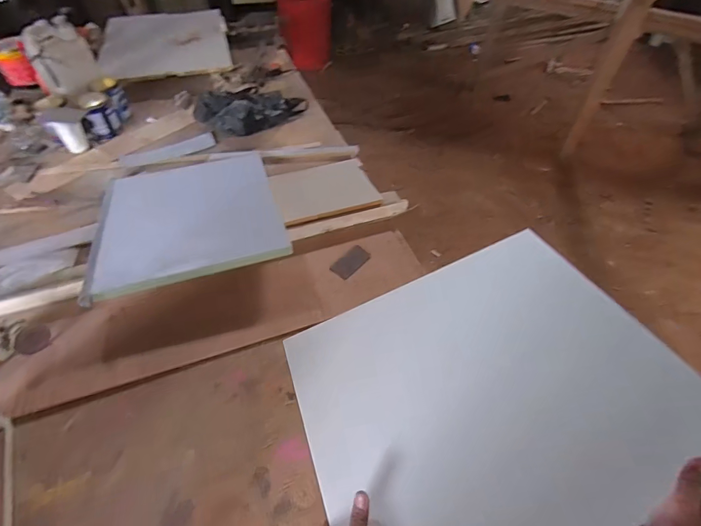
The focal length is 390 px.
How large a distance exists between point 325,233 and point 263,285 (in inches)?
9.58

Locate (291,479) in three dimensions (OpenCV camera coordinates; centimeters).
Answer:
(-10.9, 40.1, 71.8)

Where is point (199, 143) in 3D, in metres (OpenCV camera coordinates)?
(-0.550, -0.436, 1.406)

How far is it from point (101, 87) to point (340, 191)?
3.488ft

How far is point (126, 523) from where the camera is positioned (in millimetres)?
672

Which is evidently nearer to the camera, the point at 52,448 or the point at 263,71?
the point at 52,448

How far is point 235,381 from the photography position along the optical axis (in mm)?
839

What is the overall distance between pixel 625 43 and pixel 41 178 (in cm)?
261.7

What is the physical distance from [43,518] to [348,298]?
71.5 centimetres

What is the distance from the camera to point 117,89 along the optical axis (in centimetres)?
146.2

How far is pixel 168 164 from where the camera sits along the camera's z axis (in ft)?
4.408

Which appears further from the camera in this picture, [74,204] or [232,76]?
[232,76]

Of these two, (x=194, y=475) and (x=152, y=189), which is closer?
(x=194, y=475)

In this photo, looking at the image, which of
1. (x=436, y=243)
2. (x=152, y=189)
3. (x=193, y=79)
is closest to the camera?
(x=152, y=189)

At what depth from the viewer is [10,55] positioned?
61.98 inches

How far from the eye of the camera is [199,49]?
1793 mm

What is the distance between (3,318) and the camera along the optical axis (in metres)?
0.854

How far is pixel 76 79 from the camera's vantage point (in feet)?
4.555

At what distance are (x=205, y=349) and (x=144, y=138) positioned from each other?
0.948 meters

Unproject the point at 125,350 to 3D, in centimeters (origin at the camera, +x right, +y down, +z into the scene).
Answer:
(-52.3, 20.3, 89.8)

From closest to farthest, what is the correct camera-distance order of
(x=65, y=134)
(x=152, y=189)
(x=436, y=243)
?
(x=152, y=189) < (x=65, y=134) < (x=436, y=243)

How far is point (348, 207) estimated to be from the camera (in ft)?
3.674

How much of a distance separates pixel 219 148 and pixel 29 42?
2.335 feet
